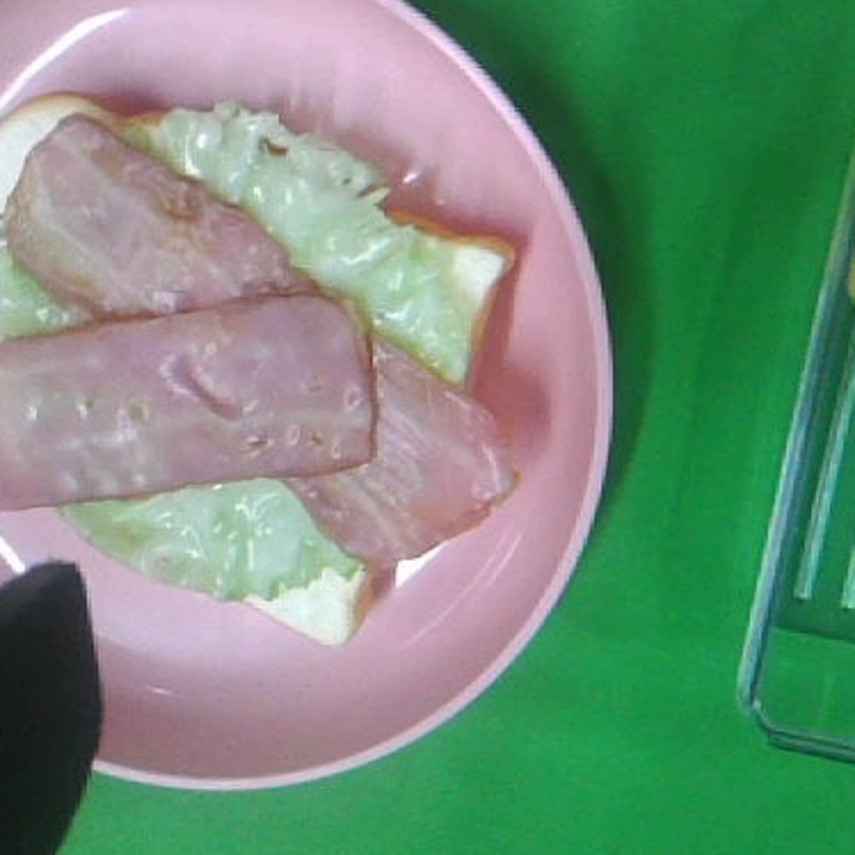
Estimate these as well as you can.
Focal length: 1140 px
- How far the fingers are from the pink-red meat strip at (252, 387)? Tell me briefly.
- 162 millimetres in a straight line.
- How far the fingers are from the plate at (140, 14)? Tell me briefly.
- 221 millimetres in a straight line.
